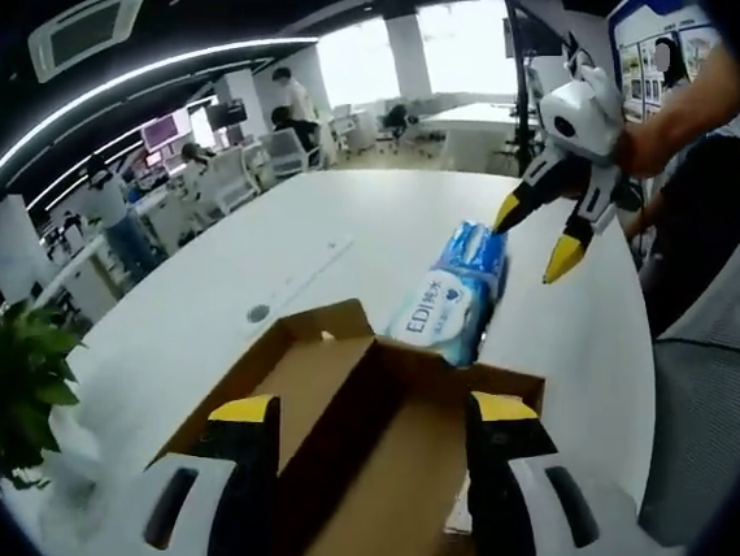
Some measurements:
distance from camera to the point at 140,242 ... 74.9in
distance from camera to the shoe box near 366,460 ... 8.9in
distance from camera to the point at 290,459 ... 6.4in
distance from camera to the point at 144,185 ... 143.9in
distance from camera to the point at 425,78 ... 151.7in
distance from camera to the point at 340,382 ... 8.3in
